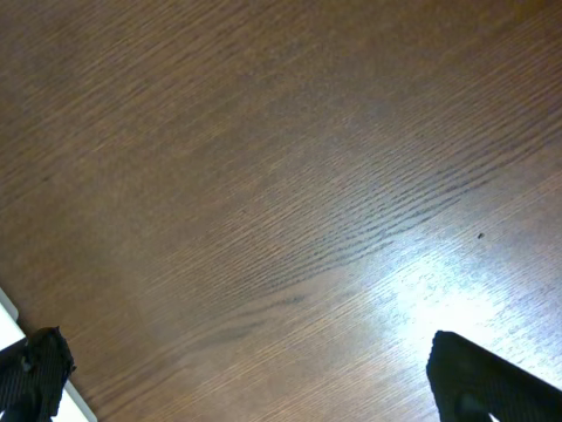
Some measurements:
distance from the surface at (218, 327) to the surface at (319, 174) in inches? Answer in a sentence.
distance from the surface at (218, 327) to the surface at (319, 174) is roughly 5.3 inches
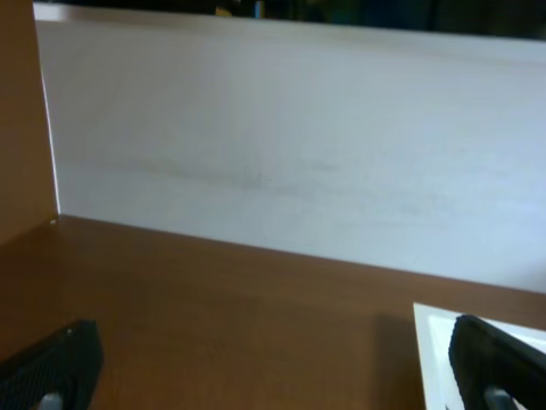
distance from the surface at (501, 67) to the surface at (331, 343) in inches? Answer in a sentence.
distance from the surface at (501, 67) to the surface at (331, 343) is roughly 18.0 inches
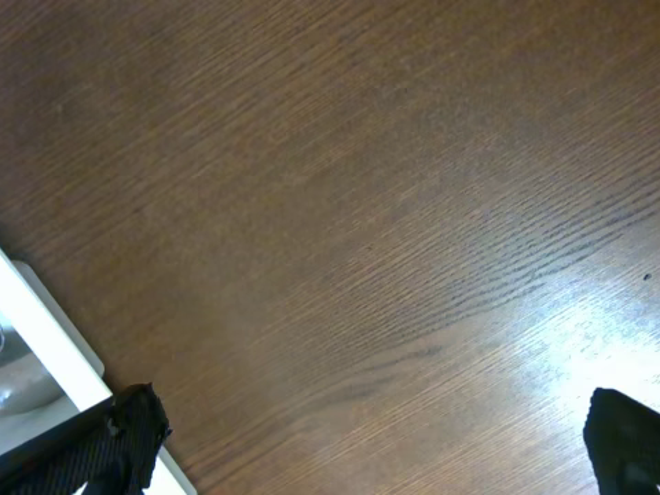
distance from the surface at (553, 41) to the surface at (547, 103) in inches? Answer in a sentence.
distance from the surface at (553, 41) to the surface at (547, 103) is roughly 1.3 inches
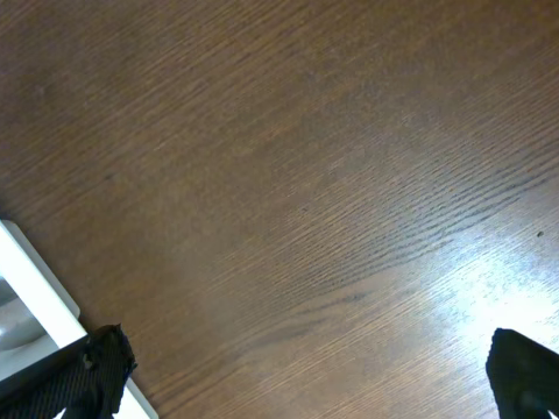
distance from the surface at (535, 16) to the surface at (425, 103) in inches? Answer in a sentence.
distance from the surface at (535, 16) to the surface at (425, 103) is roughly 3.6 inches
